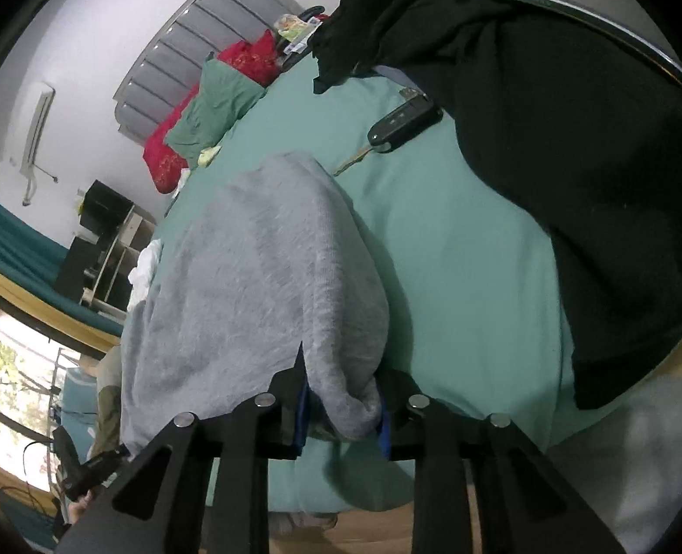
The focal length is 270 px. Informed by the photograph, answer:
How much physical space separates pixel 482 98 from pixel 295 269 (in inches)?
5.55

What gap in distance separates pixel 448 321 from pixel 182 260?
235 millimetres

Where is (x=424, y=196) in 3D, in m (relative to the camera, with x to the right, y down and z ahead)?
(0.048, -0.047, 0.147)

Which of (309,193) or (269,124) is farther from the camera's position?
(269,124)

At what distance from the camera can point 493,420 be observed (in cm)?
6.1

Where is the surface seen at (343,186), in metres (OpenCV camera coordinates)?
(0.002, -0.072, 0.205)

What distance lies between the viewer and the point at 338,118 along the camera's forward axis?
0.272 metres

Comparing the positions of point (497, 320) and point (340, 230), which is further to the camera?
point (340, 230)

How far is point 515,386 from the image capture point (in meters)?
0.076

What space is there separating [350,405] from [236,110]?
118.5cm

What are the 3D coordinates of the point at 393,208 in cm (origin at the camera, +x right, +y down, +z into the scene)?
(3.2, -4.2, 16.0)

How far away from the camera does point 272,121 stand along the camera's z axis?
19.38 inches

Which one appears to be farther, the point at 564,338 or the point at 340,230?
the point at 340,230

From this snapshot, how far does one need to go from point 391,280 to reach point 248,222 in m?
0.126

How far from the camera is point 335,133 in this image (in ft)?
0.839

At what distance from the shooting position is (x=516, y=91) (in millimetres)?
83

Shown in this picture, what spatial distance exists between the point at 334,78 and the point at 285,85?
44.7cm

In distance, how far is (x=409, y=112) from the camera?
0.168 m

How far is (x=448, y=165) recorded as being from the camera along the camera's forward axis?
0.465 feet

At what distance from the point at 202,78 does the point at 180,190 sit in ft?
1.993

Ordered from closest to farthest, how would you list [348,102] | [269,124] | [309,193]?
[309,193]
[348,102]
[269,124]

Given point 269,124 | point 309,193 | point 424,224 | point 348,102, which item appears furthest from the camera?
point 269,124

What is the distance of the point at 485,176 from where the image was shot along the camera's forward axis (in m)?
0.115
